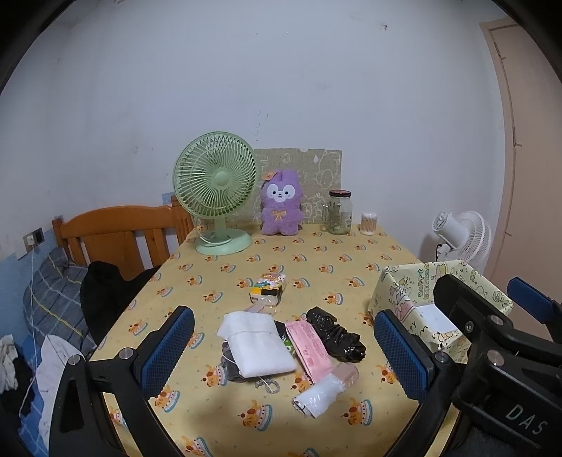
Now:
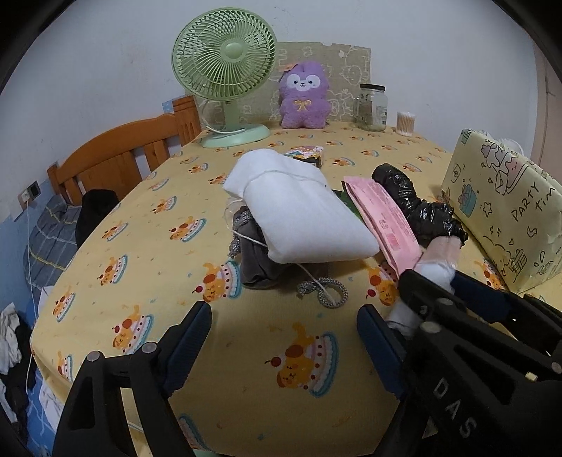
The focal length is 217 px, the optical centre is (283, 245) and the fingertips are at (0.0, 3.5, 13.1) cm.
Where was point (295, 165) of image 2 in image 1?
[255, 320]
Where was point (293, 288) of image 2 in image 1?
[253, 382]
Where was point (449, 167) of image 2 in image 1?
[373, 295]
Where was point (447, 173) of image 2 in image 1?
[371, 299]
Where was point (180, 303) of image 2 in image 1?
[194, 386]
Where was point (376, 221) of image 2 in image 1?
[300, 351]
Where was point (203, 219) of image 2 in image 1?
[202, 333]
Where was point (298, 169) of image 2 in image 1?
[256, 324]
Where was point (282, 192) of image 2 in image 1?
[244, 345]
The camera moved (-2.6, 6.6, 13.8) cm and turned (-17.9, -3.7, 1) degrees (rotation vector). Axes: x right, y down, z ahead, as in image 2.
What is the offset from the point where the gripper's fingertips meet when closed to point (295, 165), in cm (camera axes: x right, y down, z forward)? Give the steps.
Match in image 1: (255, 320)
Lens distortion: too large to triangulate
Depth by eye ~ 14.3 cm
Right of the camera ~ 0.8 cm
Down from the camera ~ -5.6 cm
From the fingertips = (right, down, depth) - fingertips = (0.8, -5.6, 14.3) - (0.0, 3.5, 13.1) = (0.8, -9.1, 1.2) cm
Between the fingers? no
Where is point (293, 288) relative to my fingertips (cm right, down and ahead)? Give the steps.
Match in image 1: (253, 382)
Lens distortion: too large to triangulate
Depth by eye ~ 13.8 cm
Right of the camera = (x - centre x) * depth / focal length = (293 - 283) * 13.8 / 217 = 0.6 cm
Down from the camera = (y - centre y) * depth / focal length = (288 - 245) * 13.8 / 217 = 2.7 cm
From the fingertips = (right, down, depth) - fingertips = (0.6, 2.7, 13.8) - (0.0, 3.5, 13.1) = (0.6, -0.8, 0.7) cm
Between the fingers? maybe
